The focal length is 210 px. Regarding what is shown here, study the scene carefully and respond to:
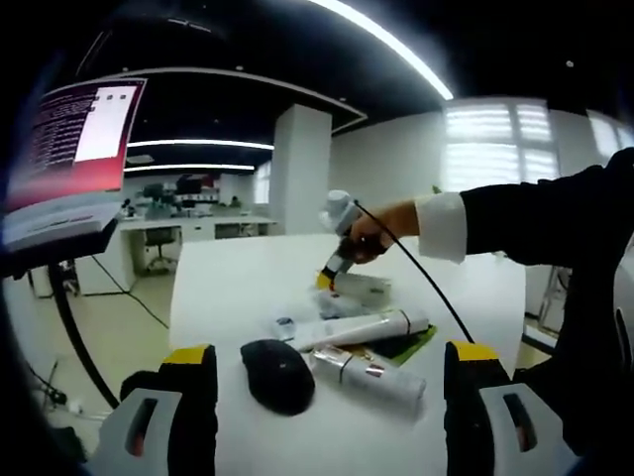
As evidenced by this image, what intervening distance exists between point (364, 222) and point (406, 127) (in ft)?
10.330

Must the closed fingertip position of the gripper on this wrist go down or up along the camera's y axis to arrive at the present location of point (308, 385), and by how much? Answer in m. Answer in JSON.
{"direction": "down", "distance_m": 0.073}

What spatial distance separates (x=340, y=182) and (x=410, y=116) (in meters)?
1.847

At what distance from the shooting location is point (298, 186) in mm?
2924

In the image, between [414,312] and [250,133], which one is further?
[250,133]

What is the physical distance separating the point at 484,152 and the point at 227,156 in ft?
18.588

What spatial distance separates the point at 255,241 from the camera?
38.46 inches

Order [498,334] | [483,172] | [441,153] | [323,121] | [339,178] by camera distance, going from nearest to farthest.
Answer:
1. [498,334]
2. [483,172]
3. [441,153]
4. [323,121]
5. [339,178]

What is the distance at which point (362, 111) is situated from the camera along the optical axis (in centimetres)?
287.7

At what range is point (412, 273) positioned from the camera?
1.958ft

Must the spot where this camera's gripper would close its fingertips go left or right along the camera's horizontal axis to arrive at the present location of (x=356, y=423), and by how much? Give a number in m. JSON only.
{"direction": "right", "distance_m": 0.028}

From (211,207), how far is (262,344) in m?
5.004

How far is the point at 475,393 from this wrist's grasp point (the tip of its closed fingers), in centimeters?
9.5

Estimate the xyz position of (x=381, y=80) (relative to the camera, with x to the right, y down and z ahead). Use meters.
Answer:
(0.712, -2.196, 1.990)

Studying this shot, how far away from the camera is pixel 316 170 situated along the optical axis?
9.893 ft

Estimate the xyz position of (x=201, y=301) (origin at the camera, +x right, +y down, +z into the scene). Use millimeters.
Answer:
(-232, 95, 331)

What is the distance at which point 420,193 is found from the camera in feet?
8.700

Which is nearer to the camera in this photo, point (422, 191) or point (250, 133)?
point (422, 191)

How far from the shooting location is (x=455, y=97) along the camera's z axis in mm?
1858

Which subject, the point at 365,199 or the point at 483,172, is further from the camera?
the point at 365,199

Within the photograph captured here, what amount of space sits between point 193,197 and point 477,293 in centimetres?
539.3

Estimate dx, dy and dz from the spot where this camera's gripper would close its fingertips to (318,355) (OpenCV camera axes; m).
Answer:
(-0.007, 0.064, 0.085)

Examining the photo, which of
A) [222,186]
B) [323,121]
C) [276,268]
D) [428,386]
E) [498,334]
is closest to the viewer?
[428,386]

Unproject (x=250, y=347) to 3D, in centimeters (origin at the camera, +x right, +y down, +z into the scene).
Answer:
(-8.4, 10.6, 20.1)

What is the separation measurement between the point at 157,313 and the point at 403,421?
2.163m

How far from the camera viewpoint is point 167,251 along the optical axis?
3.000 meters

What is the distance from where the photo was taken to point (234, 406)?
0.455 feet
